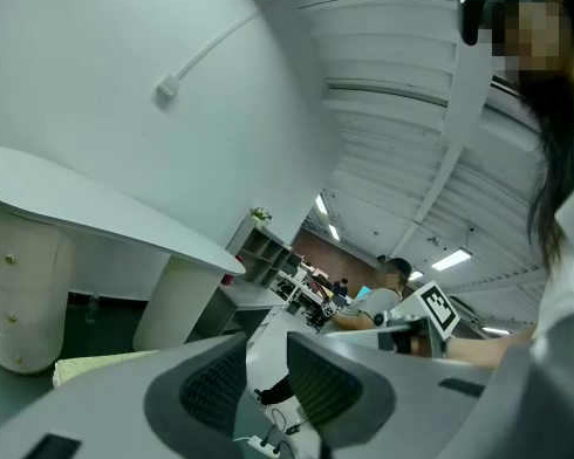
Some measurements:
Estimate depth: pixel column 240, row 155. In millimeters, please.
1172
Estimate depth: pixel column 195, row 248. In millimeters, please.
673
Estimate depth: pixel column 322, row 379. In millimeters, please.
73
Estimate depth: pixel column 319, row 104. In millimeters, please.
1586
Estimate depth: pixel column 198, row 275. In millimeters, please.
686
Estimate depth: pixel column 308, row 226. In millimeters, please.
5142
